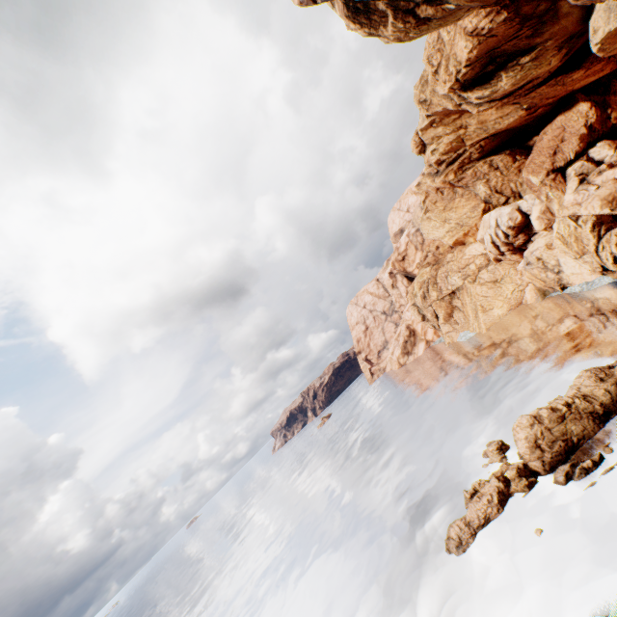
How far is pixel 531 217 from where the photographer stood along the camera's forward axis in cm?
4119

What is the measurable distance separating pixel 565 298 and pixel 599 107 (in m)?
22.5

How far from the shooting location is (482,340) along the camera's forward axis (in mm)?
50125

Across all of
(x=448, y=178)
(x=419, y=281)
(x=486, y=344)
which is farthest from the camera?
(x=419, y=281)

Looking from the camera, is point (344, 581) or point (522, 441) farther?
point (344, 581)

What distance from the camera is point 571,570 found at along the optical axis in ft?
45.7

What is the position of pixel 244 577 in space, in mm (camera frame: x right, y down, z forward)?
(-10072, 42334, 48469)

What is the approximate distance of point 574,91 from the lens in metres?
37.5

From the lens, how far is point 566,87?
3322 cm

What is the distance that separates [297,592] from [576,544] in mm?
28469

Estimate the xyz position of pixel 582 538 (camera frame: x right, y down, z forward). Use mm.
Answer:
(12996, 10894, 14617)

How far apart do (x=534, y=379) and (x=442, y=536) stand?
54.5 feet

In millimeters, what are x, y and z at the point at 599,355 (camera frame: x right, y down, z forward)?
(22936, 3690, 24344)

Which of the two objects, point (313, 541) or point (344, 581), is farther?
point (313, 541)

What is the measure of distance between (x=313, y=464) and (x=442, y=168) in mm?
69918

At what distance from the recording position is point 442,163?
2030 inches

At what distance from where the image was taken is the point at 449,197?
195ft

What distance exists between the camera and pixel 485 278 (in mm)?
56375

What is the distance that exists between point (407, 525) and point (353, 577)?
645cm

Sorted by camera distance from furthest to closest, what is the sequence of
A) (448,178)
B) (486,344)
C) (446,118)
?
(448,178)
(486,344)
(446,118)

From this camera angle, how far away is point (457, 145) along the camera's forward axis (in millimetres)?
47656

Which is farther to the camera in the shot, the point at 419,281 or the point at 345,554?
the point at 419,281

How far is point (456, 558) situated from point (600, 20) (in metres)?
40.0
